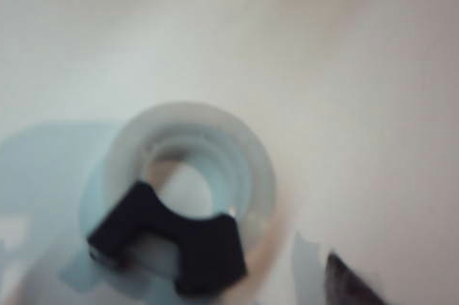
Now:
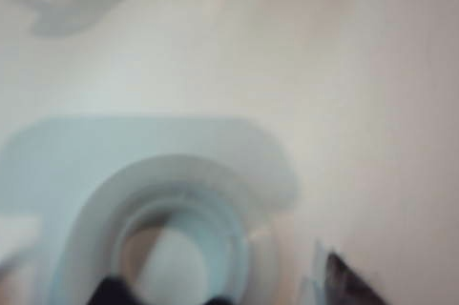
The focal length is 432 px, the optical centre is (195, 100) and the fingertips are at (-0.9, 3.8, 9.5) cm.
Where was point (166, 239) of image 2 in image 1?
[181, 171]
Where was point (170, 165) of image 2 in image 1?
[195, 111]
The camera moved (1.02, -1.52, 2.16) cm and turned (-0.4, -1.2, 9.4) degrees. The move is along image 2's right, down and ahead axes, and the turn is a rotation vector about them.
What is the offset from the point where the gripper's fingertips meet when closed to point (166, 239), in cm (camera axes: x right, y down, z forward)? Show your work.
In image 1: (181, 171)
Lens distortion: small
Without the rotation = (181, 171) rotated by (0.4, 1.2, -9.4) degrees = (202, 168)
Shift in y = 168 - 239 = -71 px
Pixels from centre = 168 - 100 = 68 px
Depth = (focal length * move down - pixels from centre * move ahead) / shift = (432 * (-1.52) - 68 * 2.16) / (-71) = (-656.64 - 146.88) / (-71) = -803.52 / (-71) = 11.3 cm
Right of the camera = (x - centre x) * depth / focal length = (166 - 195) * 11.3 / 432 = -0.8 cm
Down from the camera = (y - centre y) * depth / focal length = (239 - 100) * 11.3 / 432 = 3.6 cm
From the fingertips = (right, down, depth) - fingertips = (-0.8, 3.6, 11.3) - (-0.9, 3.8, 9.5) = (0.1, -0.2, 1.8) cm
Is that point where the fingertips would close? no
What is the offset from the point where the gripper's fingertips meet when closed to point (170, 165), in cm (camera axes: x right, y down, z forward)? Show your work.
In image 1: (195, 111)
Lens distortion: small
Without the rotation = (195, 111) rotated by (0.4, 1.2, -9.4) degrees = (206, 107)
Shift in y = 107 - 165 = -58 px
Pixels from centre = 107 - 100 = 7 px
Depth = (focal length * move down - pixels from centre * move ahead) / shift = (432 * (-1.52) - 7 * 2.16) / (-58) = (-656.64 - 15.12) / (-58) = -671.76 / (-58) = 11.6 cm
Right of the camera = (x - centre x) * depth / focal length = (170 - 195) * 11.6 / 432 = -0.7 cm
Down from the camera = (y - centre y) * depth / focal length = (165 - 100) * 11.6 / 432 = 1.7 cm
From the fingertips = (right, down, depth) - fingertips = (-0.7, 1.7, 11.6) - (-0.9, 3.8, 9.5) = (0.2, -2.1, 2.1) cm
Is that point where the fingertips would close? no
